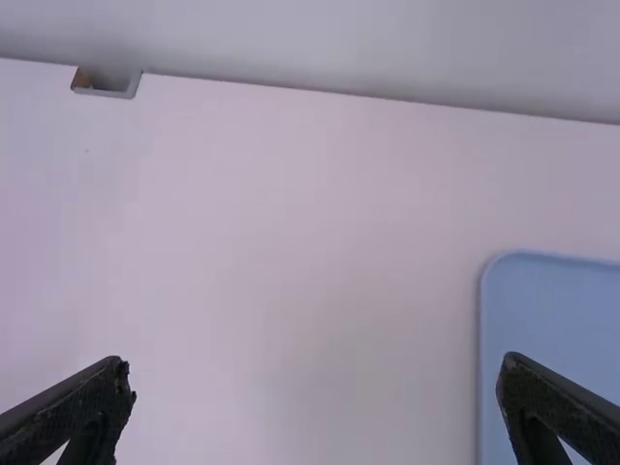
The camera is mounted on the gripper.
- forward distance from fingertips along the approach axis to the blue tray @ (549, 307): 17.3 cm.
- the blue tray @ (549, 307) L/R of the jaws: Right.
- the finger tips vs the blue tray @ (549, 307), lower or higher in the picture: Lower.
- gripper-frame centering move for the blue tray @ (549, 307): 18.6 cm right; 10.6 cm down.
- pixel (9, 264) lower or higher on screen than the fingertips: Higher.
